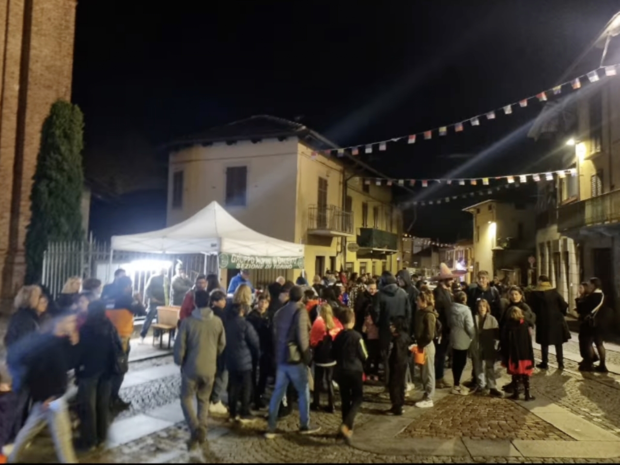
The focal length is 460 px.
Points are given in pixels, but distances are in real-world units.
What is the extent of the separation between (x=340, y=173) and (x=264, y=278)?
25.7ft

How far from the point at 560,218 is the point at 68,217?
1911 cm

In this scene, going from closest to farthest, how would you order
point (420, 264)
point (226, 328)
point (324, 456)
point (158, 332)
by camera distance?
1. point (324, 456)
2. point (226, 328)
3. point (158, 332)
4. point (420, 264)

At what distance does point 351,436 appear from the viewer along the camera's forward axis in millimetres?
5492

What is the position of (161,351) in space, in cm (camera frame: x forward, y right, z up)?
(998, -321, -257)

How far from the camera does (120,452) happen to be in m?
4.97

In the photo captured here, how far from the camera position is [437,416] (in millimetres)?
6402

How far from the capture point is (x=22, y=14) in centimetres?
1344

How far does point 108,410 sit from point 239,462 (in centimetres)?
188

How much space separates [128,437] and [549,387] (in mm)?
6792

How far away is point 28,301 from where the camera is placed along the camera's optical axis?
5398 mm

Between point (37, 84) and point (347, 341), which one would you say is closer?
point (347, 341)

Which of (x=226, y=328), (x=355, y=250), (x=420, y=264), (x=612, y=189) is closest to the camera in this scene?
(x=226, y=328)

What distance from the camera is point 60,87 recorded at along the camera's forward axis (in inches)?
548

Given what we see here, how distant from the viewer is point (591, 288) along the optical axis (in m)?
9.19

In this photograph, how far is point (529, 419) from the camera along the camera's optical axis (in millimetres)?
6320

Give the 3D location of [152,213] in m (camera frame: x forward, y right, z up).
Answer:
(22.80, -7.82, 0.96)

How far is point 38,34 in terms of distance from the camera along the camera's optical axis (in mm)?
13484

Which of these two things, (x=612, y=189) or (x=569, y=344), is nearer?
(x=569, y=344)

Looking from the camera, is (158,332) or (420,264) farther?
(420,264)

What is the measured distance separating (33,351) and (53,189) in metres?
9.91

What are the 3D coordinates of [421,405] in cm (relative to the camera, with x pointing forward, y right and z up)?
(679, 165, -255)

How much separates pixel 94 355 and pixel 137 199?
61.9ft
